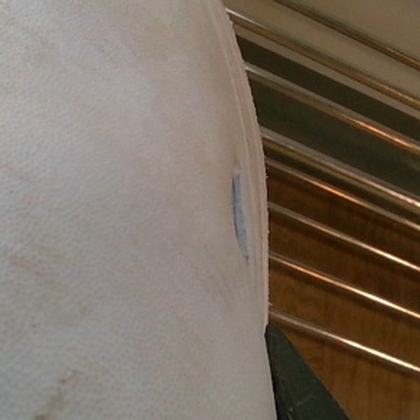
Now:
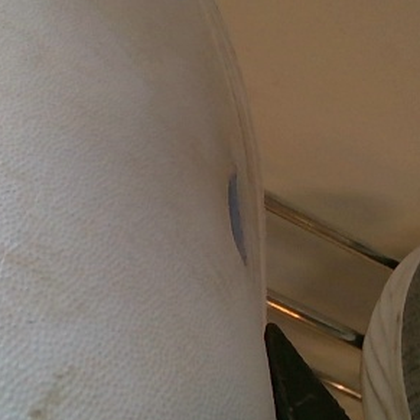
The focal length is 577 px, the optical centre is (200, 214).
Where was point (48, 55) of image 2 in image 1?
moved
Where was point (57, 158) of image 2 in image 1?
moved
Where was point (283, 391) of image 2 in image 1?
on the gripper
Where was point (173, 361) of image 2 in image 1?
moved
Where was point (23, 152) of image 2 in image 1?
moved
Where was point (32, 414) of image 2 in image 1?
moved
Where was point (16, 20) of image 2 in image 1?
moved
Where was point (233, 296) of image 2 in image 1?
moved
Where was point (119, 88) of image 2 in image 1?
moved
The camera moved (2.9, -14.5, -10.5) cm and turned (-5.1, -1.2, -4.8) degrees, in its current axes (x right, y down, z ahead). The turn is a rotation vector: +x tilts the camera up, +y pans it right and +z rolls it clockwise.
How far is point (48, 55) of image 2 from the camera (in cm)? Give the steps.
Same point in image 1: it moved, so can't triangulate
Depth ~ 7.1 cm
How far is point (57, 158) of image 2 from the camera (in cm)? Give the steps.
Same point in image 1: it moved, so can't triangulate
Depth ~ 6.5 cm
